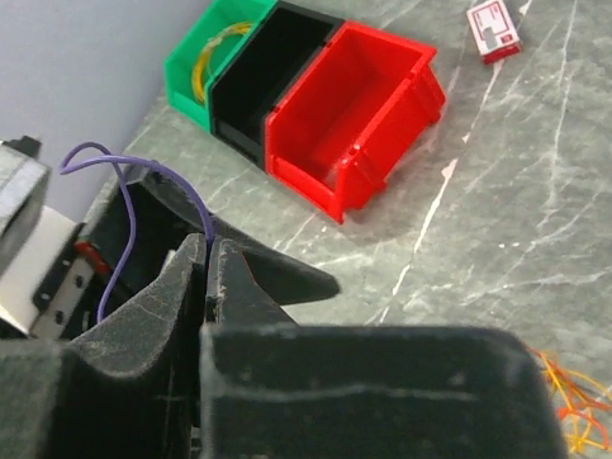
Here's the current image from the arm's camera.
Query: In the real world, how wide is the red plastic bin at [357, 108] (cm)? Use a full sentence.
Result: The true width of the red plastic bin at [357, 108] is 18.3 centimeters.
Query: For this photo, is the red plastic bin at [357, 108] or the green plastic bin at [238, 6] closer to the camera? Use a full sentence.
Result: Of the red plastic bin at [357, 108] and the green plastic bin at [238, 6], the shallower in depth is the red plastic bin.
Query: What is the distance between the black plastic bin at [290, 36] and the green plastic bin at [238, 6], measured point to point (cm)? Use a full sentence.
Result: Measured in 3D, the distance from the black plastic bin at [290, 36] to the green plastic bin at [238, 6] is 10.4 centimeters.
